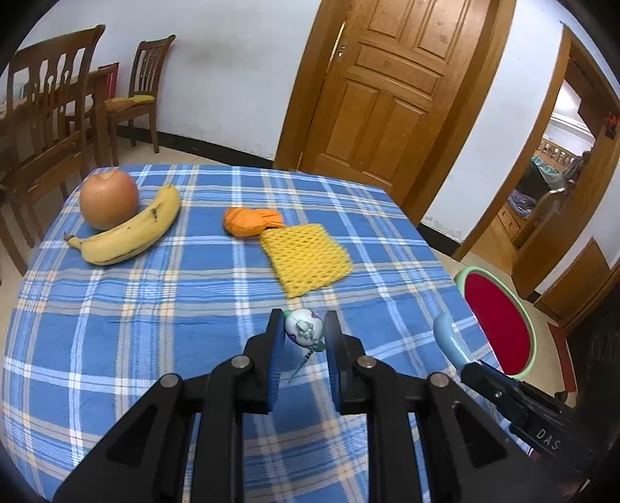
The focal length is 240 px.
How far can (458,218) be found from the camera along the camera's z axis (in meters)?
1.259

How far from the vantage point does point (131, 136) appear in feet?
4.501

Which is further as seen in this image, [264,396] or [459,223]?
[459,223]

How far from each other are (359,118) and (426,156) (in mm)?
485

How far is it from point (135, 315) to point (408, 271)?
30.8 centimetres

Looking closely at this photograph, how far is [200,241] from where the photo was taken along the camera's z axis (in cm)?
23.1

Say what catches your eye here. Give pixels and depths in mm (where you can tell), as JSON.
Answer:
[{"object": "wooden door", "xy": [388, 89], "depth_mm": 1109}, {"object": "yellow foam fruit net", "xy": [306, 257]}, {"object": "orange crumpled bag", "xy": [252, 221], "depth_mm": 232}, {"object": "apple", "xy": [109, 199], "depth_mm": 170}, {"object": "blue plaid tablecloth", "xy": [155, 310], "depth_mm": 163}, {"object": "banana", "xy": [132, 230], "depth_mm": 173}]

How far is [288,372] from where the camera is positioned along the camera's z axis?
16.4cm

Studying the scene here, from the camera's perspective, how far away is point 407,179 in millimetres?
1419

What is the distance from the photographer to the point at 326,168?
61.49 inches

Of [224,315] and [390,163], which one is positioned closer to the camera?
[224,315]

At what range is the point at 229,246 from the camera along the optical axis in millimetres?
238

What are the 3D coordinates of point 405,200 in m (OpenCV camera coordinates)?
(0.659, -0.379, 1.483)

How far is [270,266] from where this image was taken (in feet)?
0.767

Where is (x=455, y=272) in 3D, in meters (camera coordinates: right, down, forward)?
(0.946, 0.107, 1.314)

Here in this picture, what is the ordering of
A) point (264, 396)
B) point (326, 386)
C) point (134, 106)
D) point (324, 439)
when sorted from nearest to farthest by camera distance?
1. point (264, 396)
2. point (324, 439)
3. point (326, 386)
4. point (134, 106)

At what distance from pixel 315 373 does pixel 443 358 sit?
144mm

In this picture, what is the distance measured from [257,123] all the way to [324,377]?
1.447m
